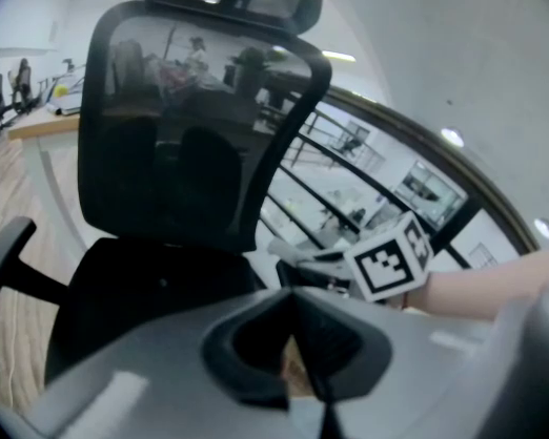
Let me check the distance from the spot at pixel column 368, row 300 to the spot at pixel column 359, row 207. Use centimeters. 402 cm.
Is the gap between the camera and the spot at pixel column 359, row 207 smaller than 100 cm? No.
How much farther from the viewer is the spot at pixel column 398, row 184 than the spot at pixel column 329, row 187 (centimeters)? 98 cm.
From this vantage point, how far off is the spot at pixel column 366, row 215 (centimeters)? 376 cm.
Less than 37 cm between the lens and the spot at pixel column 368, row 300? Yes.
Depth reading at the spot at pixel column 197, row 234 (centimeters)? 38 cm.
Work out how far the spot at pixel column 379, row 173 is from the camera's viewpoint. Use centimeters. 405 cm.
